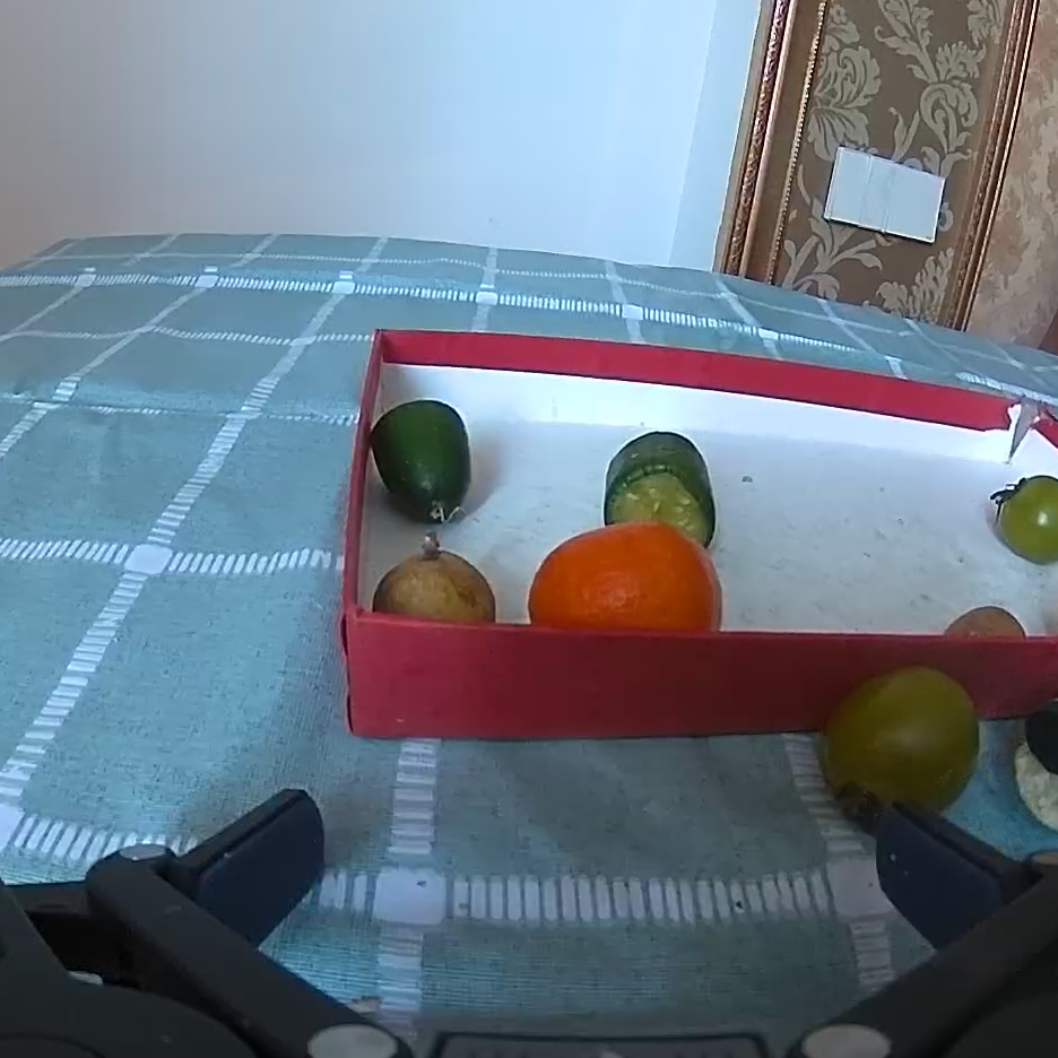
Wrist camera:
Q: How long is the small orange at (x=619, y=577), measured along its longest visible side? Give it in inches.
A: 1.6 in
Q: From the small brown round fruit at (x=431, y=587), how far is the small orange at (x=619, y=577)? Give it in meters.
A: 0.042 m
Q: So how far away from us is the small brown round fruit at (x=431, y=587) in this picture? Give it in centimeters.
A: 18.4 cm
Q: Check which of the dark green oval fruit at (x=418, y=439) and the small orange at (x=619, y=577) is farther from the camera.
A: the dark green oval fruit
